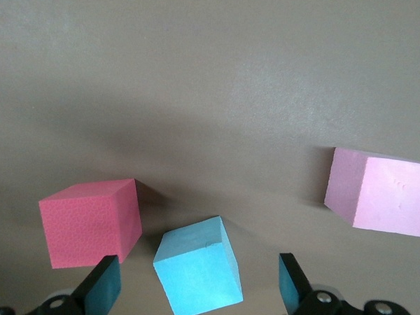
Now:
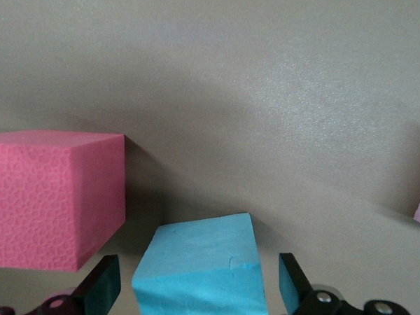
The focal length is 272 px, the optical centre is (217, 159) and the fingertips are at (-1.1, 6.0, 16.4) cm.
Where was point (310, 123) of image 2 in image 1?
[248, 155]
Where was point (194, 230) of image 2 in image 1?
[187, 231]
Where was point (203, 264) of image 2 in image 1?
[192, 248]
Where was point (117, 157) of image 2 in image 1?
[132, 193]
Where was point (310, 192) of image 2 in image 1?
[256, 197]
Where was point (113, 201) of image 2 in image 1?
[134, 220]
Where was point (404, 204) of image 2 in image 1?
[316, 195]
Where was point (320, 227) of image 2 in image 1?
[266, 218]
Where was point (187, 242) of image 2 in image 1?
[182, 238]
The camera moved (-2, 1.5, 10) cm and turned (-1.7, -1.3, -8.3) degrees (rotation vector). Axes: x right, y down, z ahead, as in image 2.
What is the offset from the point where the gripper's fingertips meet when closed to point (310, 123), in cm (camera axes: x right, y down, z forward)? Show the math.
Same point in image 1: (248, 155)
Lens distortion: small
Without the rotation = (248, 155) rotated by (1.7, 1.3, 8.3) degrees = (255, 152)
Shift in x = 255 − 310 = -55 px
Pixels from centre = 255 − 217 = 38 px
Depth = (focal length × move right − pixels from centre × move ahead) / shift = (272 × (-2) − 38 × 10) / (-55) = (-544 − 380) / (-55) = -924 / (-55) = 16.8 cm
Right of the camera = (x − centre x) × depth / focal length = (310 − 217) × 16.8 / 272 = 5.7 cm
Down from the camera = (y − centre y) × depth / focal length = (123 − 159) × 16.8 / 272 = -2.2 cm
From the fingertips = (right, down, depth) − fingertips = (5.7, -2.2, 16.8) − (-1.1, 6.0, 16.4) = (6.8, -8.2, 0.4) cm
Is that point where the fingertips would close? no
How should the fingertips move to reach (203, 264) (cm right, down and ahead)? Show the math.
Same point in image 1: (192, 248)
Lens distortion: small
Without the rotation = (192, 248) rotated by (1.7, 1.3, 8.3) degrees = (187, 235)
Shift in y = 235 − 264 = -29 px
Pixels from centre = 235 − 159 = 76 px
Depth = (focal length × move down − pixels from centre × move ahead) / shift = (272 × 1.5 − 76 × 10) / (-29) = (408 − 760) / (-29) = -352 / (-29) = 12.1 cm
Right of the camera = (x − centre x) × depth / focal length = (203 − 217) × 12.1 / 272 = -0.6 cm
Down from the camera = (y − centre y) × depth / focal length = (264 − 159) × 12.1 / 272 = 4.7 cm
From the fingertips = (right, down, depth) − fingertips = (-0.6, 4.7, 12.1) − (-1.1, 6.0, 16.4) = (0.5, -1.3, -4.3) cm
Is that point where the fingertips would close? maybe
